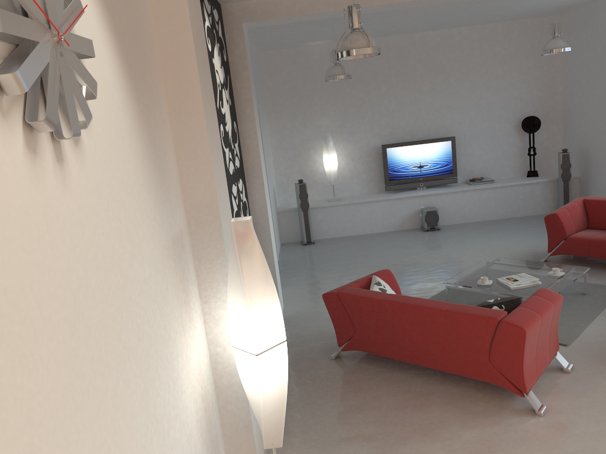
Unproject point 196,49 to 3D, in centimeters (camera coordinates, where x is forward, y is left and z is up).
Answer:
(291, 59, 98)

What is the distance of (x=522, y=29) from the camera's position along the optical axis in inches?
375

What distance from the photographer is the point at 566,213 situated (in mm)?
6808

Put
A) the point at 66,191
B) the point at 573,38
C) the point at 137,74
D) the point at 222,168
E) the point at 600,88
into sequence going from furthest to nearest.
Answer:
the point at 573,38 → the point at 600,88 → the point at 222,168 → the point at 137,74 → the point at 66,191

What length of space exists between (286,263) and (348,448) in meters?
4.92

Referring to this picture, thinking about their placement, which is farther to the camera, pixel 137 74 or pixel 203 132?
pixel 203 132

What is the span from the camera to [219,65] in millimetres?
4943

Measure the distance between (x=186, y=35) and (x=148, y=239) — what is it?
1.21 metres

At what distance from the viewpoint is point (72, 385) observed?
155cm

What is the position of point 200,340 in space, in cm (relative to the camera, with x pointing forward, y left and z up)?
(308, 60, -67)

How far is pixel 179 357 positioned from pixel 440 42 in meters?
8.63

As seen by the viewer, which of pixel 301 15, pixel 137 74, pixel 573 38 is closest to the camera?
pixel 137 74

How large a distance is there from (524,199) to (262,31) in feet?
18.3

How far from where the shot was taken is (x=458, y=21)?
28.8 ft

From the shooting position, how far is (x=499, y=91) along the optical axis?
976 centimetres

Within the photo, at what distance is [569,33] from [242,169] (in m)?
7.02

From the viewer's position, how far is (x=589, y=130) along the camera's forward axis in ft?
29.4

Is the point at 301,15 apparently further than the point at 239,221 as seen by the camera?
Yes

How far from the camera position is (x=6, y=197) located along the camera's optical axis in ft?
4.35

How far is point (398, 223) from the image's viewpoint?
969cm

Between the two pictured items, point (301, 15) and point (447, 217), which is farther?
point (447, 217)

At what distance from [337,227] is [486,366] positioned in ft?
19.5

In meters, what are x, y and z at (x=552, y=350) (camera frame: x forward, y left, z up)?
(4.24, -2.01, -1.00)
